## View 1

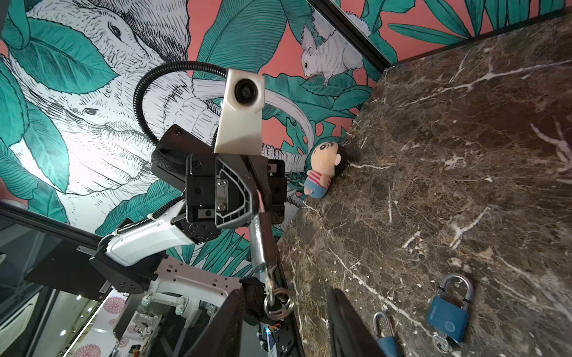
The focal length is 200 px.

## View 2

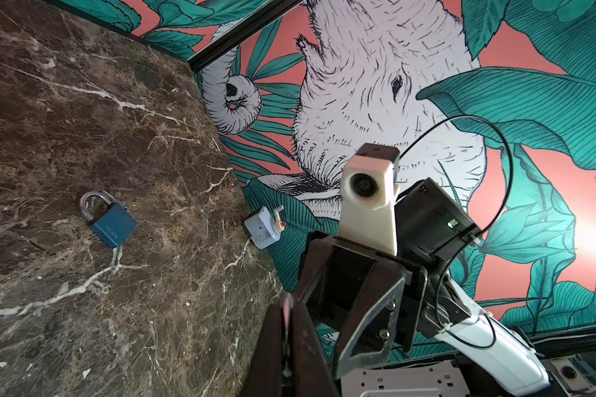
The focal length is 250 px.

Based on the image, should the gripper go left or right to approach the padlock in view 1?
right
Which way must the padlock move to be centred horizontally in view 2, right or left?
right
